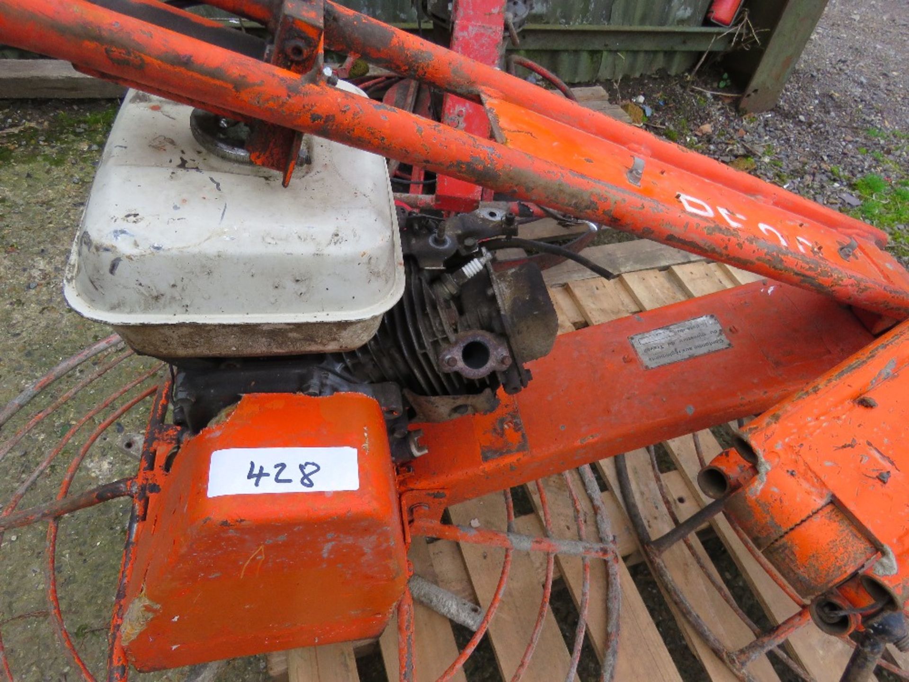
Prompt: I need the actual distance from the orange engine cover located at (267, 534) to the white fuel tank located at (233, 246), not the on-screen one.
1) 13.9 centimeters
2) 36.6 centimeters
3) 22.6 centimeters
Response: 3

Prompt: Which is nearest the camera out of the red machine part located at (635, 394) and the wooden plank on ground located at (619, 259)?
1) the red machine part
2) the wooden plank on ground
Response: 1

Prompt: I'm about to grab the red machine part located at (635, 394). How wide is it?
1) 1.4 centimeters
2) 13.9 centimeters
3) 3.0 centimeters
4) 6.4 centimeters
Response: 2

Prompt: distance from camera to the metal data plate?
1) 45.0 centimeters
2) 89.5 centimeters
Response: 2

Prompt: How far does the metal data plate extend at its longest?
1) 48.5 centimeters
2) 10.3 centimeters
3) 17.3 centimeters
4) 29.0 centimeters
Response: 2

Prompt: Tell me the width of the orange engine cover in the real world.
1) 5.8 centimeters
2) 12.7 centimeters
3) 60.8 centimeters
4) 27.8 centimeters
Response: 4

Prompt: width of the white fuel tank?
1) 48.4 centimeters
2) 25.3 centimeters
Response: 2

Prompt: Let me know the depth of the black wire located at (549, 249).
1) 48.5 centimeters
2) 28.6 centimeters
3) 82.2 centimeters
Response: 3

